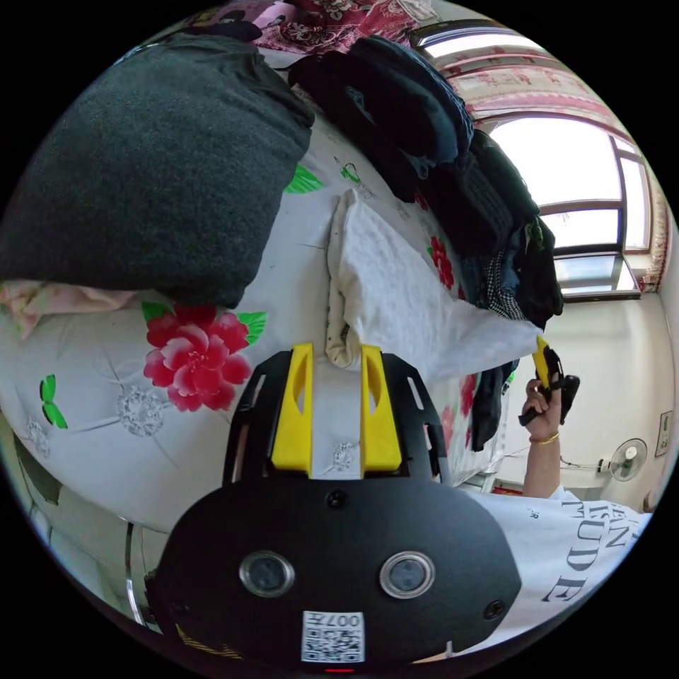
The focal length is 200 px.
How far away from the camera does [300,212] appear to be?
0.182 m

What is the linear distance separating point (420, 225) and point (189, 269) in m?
0.467

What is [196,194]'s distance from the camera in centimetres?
6.6

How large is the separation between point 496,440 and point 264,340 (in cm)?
206.5

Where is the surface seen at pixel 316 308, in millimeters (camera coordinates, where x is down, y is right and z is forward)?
(-36, -25, 193)

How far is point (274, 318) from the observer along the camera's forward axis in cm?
16.4

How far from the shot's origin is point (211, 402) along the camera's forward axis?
123 mm

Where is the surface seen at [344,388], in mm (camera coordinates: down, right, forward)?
(46, 3, 210)

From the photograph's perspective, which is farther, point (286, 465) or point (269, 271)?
point (269, 271)

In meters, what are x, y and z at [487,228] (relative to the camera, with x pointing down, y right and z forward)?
(-0.313, 0.391, 0.395)

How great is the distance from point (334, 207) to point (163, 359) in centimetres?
24.1

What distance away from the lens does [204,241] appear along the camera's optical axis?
0.262 ft

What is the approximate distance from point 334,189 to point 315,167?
3.9 cm

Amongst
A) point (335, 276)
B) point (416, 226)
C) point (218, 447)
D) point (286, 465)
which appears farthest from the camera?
point (416, 226)

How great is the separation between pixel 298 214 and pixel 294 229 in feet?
0.069

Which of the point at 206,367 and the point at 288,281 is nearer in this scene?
the point at 206,367

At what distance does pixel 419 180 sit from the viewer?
39.5 cm

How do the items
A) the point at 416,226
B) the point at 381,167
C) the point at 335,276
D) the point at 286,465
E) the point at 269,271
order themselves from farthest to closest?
the point at 416,226 → the point at 381,167 → the point at 335,276 → the point at 269,271 → the point at 286,465

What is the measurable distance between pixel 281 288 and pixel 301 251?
4.7 centimetres

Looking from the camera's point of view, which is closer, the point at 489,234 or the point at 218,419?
the point at 218,419

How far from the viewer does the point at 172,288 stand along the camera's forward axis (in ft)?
0.263

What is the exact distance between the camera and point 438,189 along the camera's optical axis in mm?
386

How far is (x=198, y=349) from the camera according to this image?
0.121 metres
